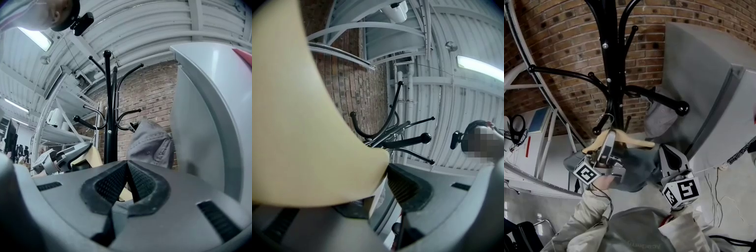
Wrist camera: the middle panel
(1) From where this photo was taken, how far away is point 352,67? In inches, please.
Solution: 23.9 inches
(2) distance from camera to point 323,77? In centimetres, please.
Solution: 42.6 centimetres
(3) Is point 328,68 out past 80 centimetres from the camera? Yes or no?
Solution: no
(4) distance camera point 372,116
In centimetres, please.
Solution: 101.3 centimetres
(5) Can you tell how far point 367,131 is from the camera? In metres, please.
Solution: 0.961 metres
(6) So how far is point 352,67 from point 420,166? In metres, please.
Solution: 2.332 metres
